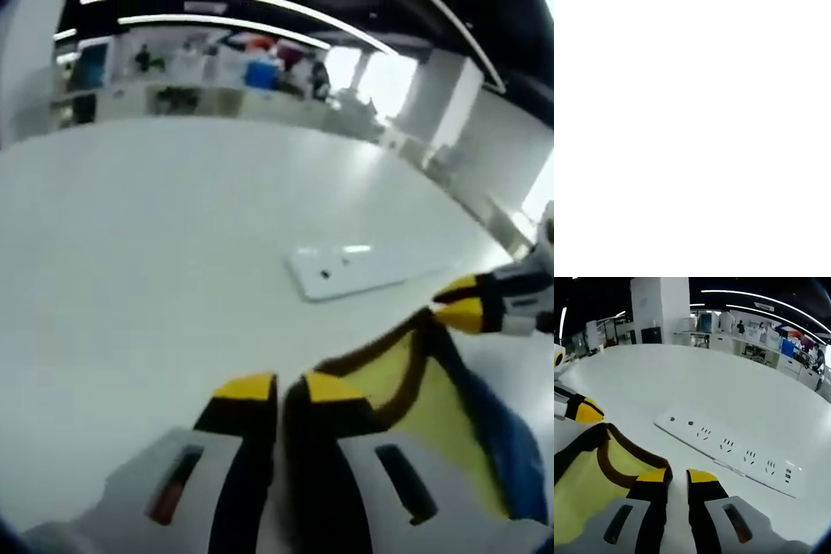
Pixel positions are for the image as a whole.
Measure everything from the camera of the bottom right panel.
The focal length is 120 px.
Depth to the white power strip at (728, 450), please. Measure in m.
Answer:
Around 0.177 m.
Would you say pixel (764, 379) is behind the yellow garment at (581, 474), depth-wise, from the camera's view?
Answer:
Yes.
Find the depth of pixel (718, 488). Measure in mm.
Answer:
Around 72 mm.
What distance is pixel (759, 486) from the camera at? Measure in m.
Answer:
Around 0.131 m.
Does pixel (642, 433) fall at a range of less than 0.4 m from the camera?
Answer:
Yes.
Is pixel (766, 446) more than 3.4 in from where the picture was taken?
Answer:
Yes.
